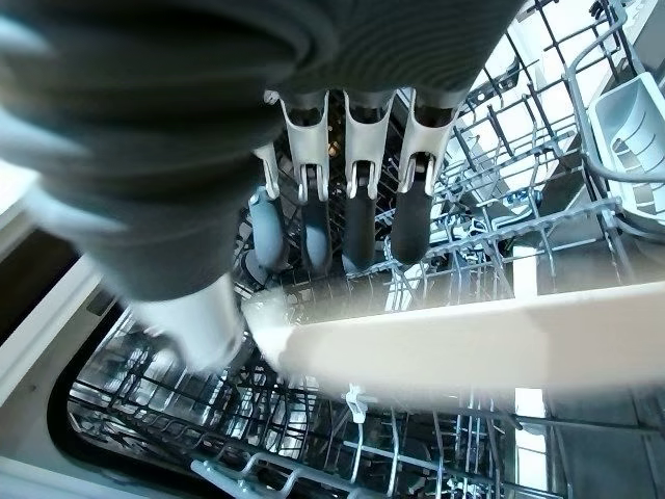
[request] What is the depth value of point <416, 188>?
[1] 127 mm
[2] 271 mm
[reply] 1
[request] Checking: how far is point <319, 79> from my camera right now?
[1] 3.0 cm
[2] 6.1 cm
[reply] 2
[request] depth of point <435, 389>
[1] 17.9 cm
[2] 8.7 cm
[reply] 2
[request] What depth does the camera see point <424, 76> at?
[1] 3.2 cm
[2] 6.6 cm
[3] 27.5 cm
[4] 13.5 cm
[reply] 2
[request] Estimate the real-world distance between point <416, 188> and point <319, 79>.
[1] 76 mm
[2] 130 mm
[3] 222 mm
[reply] 1
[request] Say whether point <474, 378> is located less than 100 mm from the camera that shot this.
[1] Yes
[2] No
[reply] 1
